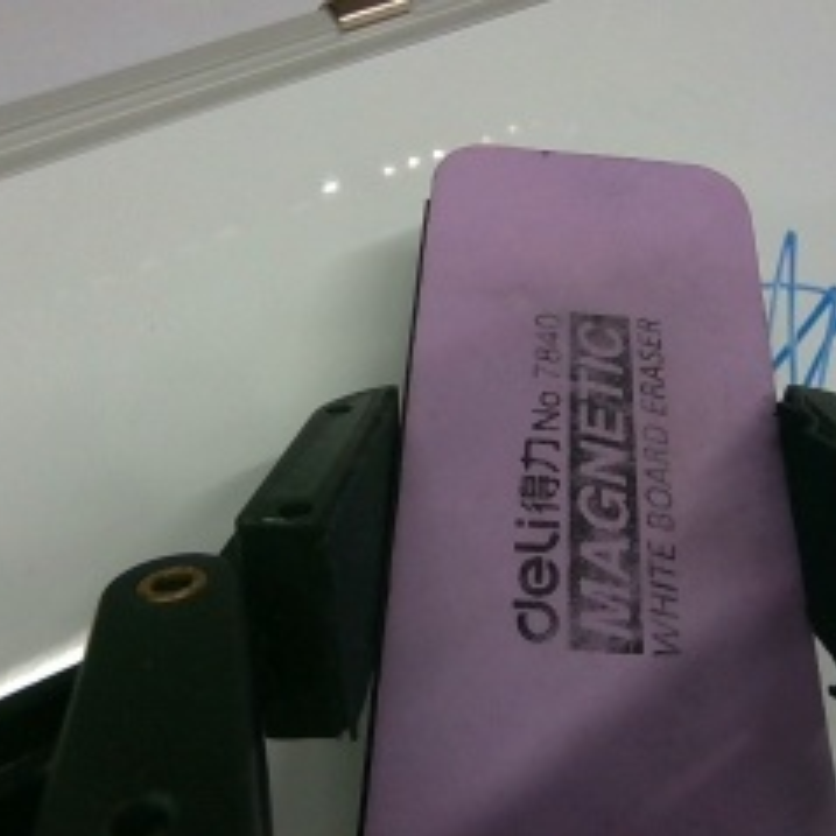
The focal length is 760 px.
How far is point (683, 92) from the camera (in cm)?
17.3
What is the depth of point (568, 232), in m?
0.102
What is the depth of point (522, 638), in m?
0.078
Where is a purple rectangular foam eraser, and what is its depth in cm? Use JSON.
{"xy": [596, 708], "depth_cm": 7.6}
